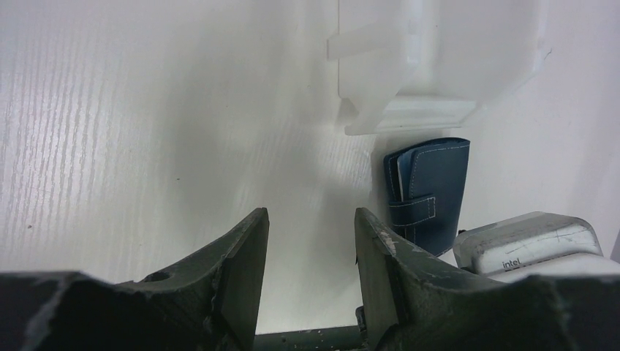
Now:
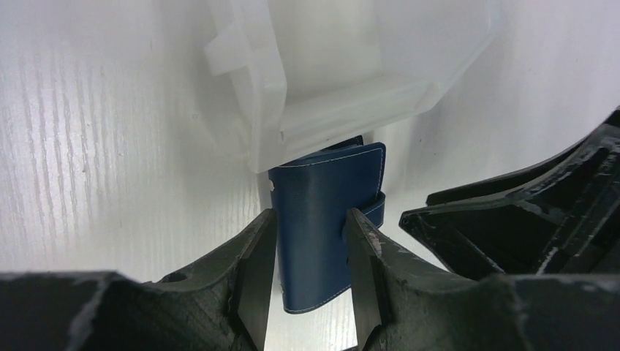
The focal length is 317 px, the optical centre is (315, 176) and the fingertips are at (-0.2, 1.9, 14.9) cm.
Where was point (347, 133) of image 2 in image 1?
[412, 126]
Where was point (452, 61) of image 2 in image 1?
[498, 90]
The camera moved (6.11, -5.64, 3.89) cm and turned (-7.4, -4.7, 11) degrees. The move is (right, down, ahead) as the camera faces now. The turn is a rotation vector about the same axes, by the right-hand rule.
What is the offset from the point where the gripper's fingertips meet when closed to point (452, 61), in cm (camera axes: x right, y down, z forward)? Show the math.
Same point in image 1: (498, 90)
Lens distortion: small
Without the rotation = (498, 90) rotated by (7.4, 4.7, -11) degrees = (519, -2)
Disparity in x = 519 - 452 = 67 px
Pixels from centre = 519 - 315 = 204 px
Depth = (focal length * move right - pixels from centre * move ahead) / disparity = (317 * 6.11 - 204 * 3.89) / 67 = (1936.87 - 793.56) / 67 = 1143.31 / 67 = 17.1 cm
Right of the camera = (x - centre x) * depth / focal length = (452 - 315) * 17.1 / 317 = 7.4 cm
Down from the camera = (y - centre y) * depth / focal length = (61 - 176) * 17.1 / 317 = -6.2 cm
From the fingertips = (right, down, depth) - fingertips = (7.4, -6.2, 17.1) - (-0.2, 1.9, 14.9) = (7.6, -8.1, 2.2) cm
Between the fingers? no
